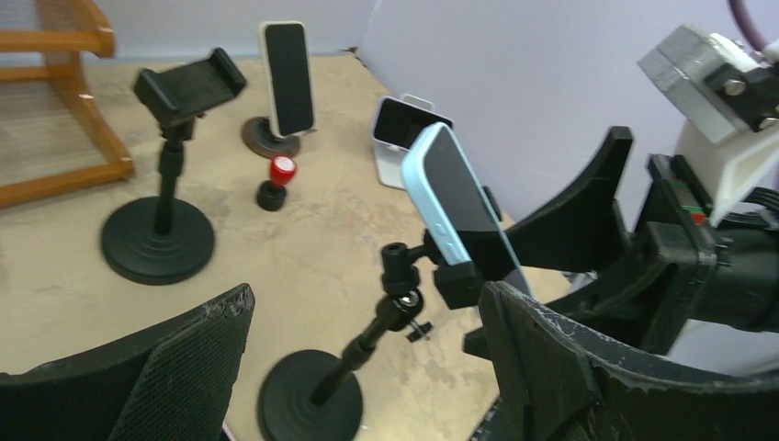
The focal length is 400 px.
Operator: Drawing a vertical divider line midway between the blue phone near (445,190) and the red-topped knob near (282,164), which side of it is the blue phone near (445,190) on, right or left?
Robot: right
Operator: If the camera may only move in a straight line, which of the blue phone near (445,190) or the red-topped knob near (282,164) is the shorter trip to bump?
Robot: the blue phone
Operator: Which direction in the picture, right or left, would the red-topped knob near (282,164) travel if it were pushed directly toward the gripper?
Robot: right
